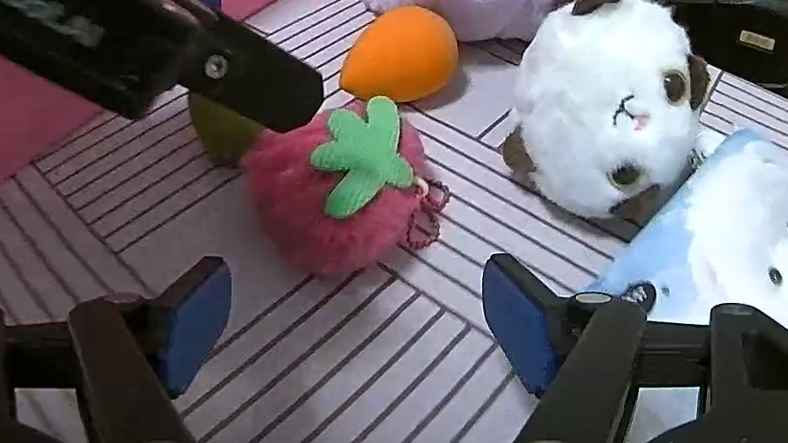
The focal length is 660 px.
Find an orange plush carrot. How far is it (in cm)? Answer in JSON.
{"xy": [404, 52], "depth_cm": 26.0}
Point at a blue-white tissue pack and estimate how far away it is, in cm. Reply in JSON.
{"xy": [768, 240], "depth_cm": 17.6}
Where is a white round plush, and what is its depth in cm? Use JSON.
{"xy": [614, 108], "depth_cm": 18.8}
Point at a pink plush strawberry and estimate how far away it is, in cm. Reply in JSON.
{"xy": [343, 187], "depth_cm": 19.0}
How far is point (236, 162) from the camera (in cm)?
24.6
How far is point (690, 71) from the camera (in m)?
0.191
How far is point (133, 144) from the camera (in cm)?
26.2
